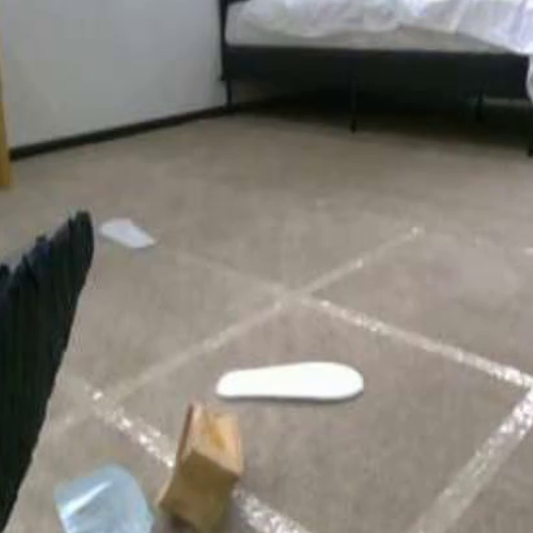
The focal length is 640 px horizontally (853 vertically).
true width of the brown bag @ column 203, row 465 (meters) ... 0.09
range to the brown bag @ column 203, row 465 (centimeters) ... 83
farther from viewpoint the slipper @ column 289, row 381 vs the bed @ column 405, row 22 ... bed
